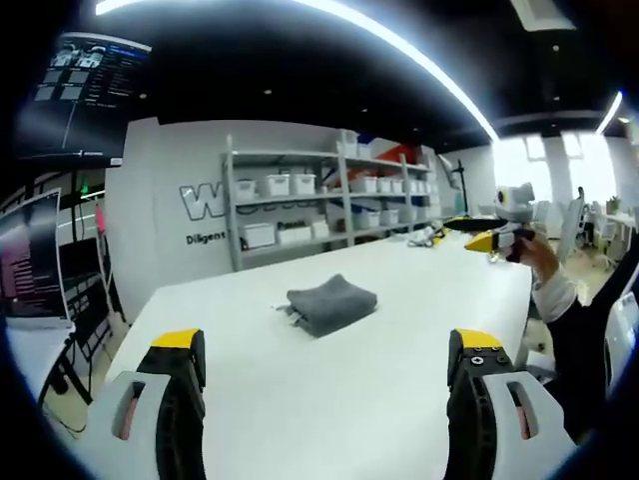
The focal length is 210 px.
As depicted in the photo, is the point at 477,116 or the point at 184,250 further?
the point at 477,116

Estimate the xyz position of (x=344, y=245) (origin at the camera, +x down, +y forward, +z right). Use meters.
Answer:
(0.094, 3.576, 0.364)

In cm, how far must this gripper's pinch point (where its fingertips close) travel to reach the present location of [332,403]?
20.6

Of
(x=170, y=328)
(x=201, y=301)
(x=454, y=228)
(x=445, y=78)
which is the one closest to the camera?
(x=454, y=228)

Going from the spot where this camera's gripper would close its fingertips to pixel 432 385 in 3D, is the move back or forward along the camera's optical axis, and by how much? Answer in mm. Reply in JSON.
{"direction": "forward", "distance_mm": 98}

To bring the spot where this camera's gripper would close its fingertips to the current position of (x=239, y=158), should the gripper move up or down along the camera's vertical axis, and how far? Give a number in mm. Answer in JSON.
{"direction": "up", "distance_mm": 1005}

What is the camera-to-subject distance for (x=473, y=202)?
16.019ft

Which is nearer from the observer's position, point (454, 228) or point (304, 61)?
point (454, 228)

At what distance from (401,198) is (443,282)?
402.0 centimetres

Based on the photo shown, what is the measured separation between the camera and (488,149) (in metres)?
4.176

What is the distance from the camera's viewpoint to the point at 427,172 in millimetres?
4463

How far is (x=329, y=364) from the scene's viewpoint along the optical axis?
323mm

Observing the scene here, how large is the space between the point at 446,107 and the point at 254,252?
4.093 meters

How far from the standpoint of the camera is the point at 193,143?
2.242 m

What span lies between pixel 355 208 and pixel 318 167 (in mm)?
1057

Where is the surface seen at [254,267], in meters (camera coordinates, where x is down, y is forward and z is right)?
(0.373, 2.758, -0.938)

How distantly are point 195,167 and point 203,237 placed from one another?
93.1 centimetres

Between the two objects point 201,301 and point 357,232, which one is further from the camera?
point 357,232

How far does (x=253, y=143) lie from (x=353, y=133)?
1.545 m

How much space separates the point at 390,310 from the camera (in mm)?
493

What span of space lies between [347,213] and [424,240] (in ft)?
5.619

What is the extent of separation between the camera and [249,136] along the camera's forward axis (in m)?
2.681

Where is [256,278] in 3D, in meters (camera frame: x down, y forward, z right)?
(0.180, 0.946, -0.314)

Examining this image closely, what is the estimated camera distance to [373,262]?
1.007 metres

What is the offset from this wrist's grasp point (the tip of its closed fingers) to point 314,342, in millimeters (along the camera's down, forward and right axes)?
(159, 275, -17)

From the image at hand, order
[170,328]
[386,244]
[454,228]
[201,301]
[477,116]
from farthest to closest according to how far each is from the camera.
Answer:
[477,116] > [386,244] > [201,301] > [170,328] > [454,228]

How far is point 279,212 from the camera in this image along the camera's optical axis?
9.908 feet
